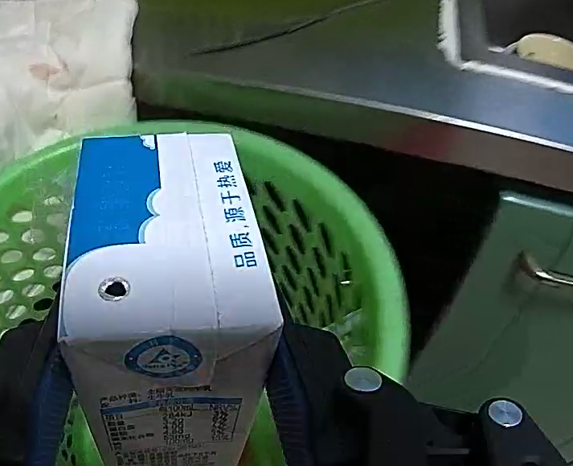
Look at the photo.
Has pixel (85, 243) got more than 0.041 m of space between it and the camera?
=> Yes.
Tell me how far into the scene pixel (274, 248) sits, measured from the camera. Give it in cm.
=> 33.5 cm, roughly.
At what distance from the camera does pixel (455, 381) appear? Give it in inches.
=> Pixel (455, 381) sits about 18.7 in away.
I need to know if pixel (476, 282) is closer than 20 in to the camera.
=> Yes.
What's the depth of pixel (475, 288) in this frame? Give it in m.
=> Looks like 0.366 m.
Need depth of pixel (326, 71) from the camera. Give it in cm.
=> 30.3 cm, roughly.
